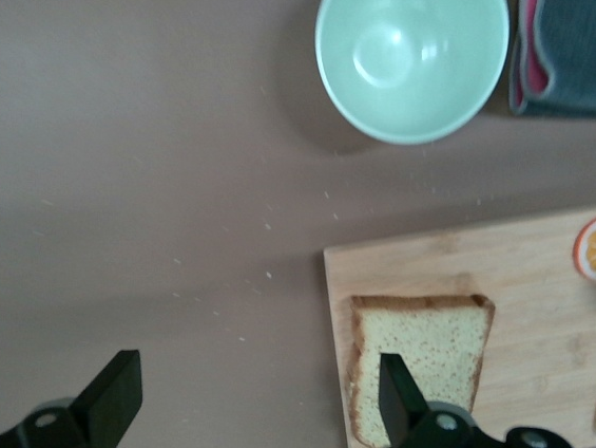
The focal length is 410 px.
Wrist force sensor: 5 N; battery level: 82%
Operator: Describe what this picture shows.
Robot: A robot's black gripper jaws are over a grey surface with a slice of bread on a wooden board, a pale green bowl, a folded blue and pink cloth and some scattered crumbs.
Operator: What is the depth value of the spot at pixel x=147, y=429?
Robot: around 36.8 centimetres
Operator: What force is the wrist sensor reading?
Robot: 5 N
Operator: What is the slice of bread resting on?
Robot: A wooden cutting board
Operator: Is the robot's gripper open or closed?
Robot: The gripper is open.
Operator: How far does the camera sit from the spot @ x=140, y=170?
Robot: around 30.6 centimetres
